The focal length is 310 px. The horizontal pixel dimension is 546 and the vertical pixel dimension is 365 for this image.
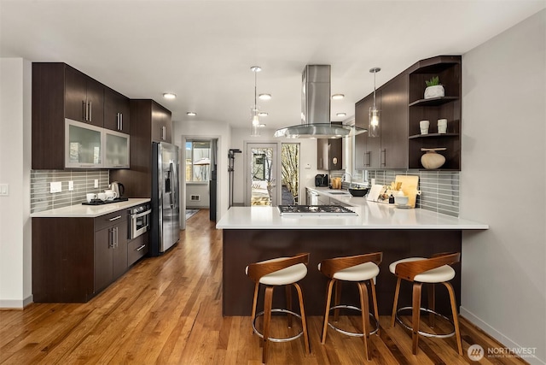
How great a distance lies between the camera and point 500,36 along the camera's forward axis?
7.63 ft

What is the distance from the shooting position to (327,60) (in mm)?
2887

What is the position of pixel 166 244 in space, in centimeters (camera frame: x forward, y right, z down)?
(479, -167, 98)

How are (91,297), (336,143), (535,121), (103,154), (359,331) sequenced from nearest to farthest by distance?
(535,121) < (359,331) < (91,297) < (103,154) < (336,143)

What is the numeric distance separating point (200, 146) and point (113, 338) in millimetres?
8355

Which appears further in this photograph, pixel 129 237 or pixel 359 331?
pixel 129 237

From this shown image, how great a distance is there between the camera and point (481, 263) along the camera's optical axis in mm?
2529

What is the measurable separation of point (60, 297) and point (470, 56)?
4.42m

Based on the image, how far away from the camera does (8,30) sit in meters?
2.31

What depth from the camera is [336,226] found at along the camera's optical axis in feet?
7.80

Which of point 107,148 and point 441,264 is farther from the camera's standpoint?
point 107,148

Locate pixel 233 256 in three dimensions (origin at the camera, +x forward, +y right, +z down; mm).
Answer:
(2701, -351, 657)

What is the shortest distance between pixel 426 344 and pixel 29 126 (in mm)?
4004

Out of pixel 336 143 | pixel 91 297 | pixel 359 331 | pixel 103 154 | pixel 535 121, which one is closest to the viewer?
pixel 535 121

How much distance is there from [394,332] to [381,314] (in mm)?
302

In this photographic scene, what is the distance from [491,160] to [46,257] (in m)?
4.11

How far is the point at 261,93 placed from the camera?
161 inches

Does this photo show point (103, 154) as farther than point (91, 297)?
Yes

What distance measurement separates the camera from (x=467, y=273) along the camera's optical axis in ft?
8.79

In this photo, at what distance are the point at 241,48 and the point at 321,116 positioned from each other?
105cm

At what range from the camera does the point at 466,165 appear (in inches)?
107

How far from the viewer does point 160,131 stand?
4.94 m

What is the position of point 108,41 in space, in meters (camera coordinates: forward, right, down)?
(2.49, -1.34, -1.15)
